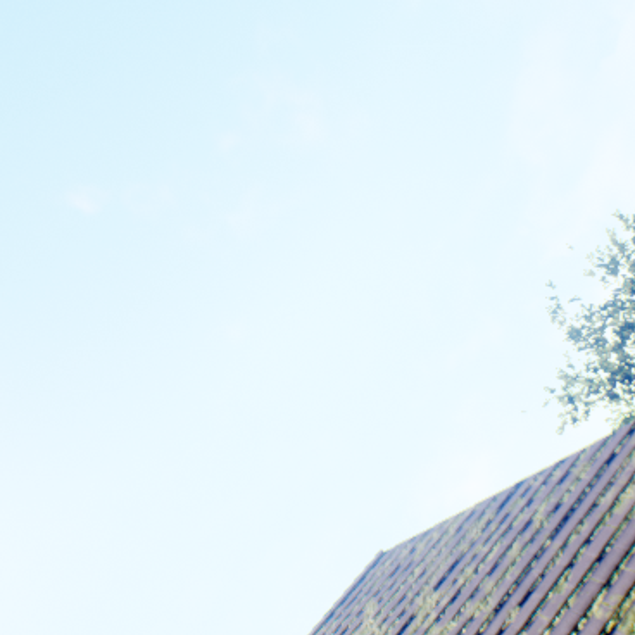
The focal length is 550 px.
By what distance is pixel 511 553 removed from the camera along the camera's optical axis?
7551 mm

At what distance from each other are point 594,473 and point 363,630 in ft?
15.1

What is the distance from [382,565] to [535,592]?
4.71 meters

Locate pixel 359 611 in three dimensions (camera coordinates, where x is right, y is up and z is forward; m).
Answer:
(0.79, -5.17, 9.91)

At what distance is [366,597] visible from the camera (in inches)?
399

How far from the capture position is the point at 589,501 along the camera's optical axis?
706cm

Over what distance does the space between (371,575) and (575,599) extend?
550cm

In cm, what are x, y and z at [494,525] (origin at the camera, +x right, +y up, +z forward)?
(275, -318, 852)

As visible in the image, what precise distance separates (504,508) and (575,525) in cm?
185

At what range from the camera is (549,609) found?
6.09 m

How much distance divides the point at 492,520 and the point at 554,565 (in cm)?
209

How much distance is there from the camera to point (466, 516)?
9506 millimetres

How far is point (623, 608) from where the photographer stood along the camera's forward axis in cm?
529

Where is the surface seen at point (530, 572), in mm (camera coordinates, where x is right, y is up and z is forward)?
(2672, -3150, 6889)

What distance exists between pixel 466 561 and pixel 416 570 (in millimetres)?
1373

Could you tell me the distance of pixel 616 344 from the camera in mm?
42496

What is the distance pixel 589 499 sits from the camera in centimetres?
709

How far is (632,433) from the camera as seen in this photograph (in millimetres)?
7474
